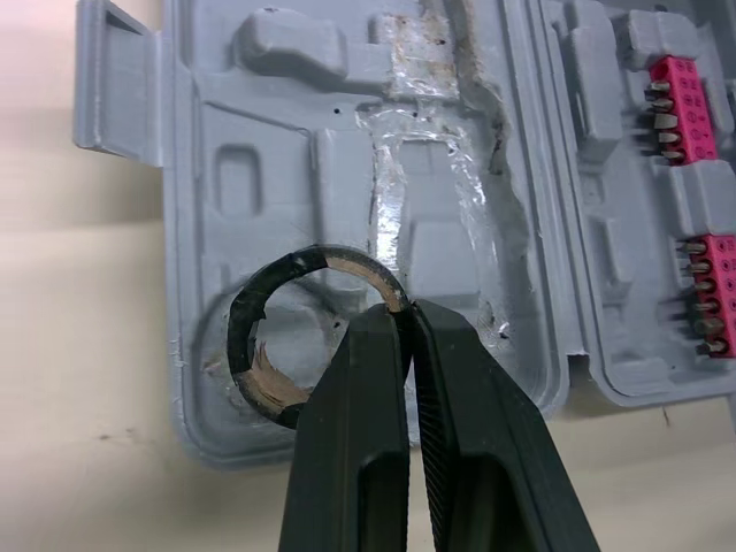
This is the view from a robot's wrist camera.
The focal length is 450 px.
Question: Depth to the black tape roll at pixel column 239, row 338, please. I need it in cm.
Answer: 9.9 cm

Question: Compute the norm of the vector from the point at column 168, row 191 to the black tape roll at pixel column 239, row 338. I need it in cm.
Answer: 5.1 cm

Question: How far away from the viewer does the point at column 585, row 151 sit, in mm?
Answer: 171 mm

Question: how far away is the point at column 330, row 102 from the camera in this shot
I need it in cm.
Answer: 15.1 cm

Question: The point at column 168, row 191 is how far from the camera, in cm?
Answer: 12.2 cm

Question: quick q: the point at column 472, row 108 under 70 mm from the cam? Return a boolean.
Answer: False

